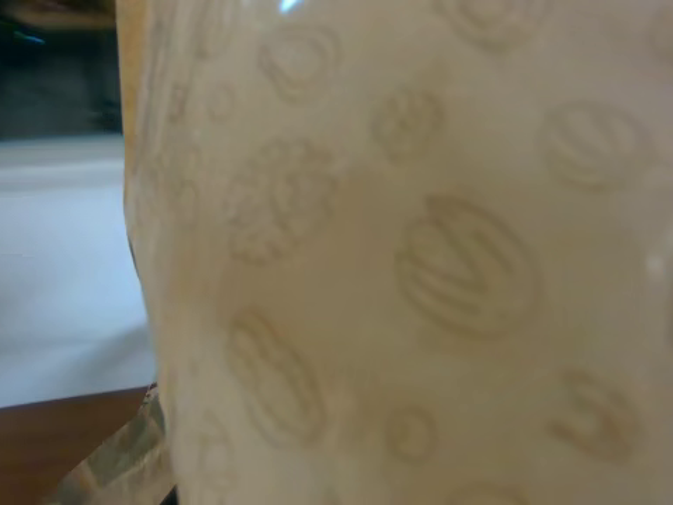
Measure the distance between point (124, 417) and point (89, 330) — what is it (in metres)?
0.154

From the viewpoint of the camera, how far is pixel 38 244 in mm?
481

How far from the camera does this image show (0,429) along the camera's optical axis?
608mm

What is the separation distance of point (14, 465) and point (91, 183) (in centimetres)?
41.4

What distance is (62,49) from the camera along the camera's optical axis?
1.473ft

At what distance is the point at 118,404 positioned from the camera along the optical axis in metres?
0.657

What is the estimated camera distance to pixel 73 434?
2.015 ft

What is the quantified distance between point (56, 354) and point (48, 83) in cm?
35.1

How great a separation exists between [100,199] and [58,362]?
27.7cm

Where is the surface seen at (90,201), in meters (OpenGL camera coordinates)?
(-0.263, 0.055, -0.467)

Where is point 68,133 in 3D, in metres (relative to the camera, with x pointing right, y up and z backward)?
(-0.302, 0.133, -0.489)

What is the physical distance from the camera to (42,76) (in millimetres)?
453

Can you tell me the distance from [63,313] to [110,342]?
0.078m

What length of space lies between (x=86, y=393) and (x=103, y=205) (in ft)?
1.114

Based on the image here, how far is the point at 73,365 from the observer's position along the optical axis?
61.0 cm

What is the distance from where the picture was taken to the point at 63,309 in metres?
0.545

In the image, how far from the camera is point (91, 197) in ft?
1.528

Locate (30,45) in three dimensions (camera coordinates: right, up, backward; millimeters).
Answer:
(-311, 210, -437)
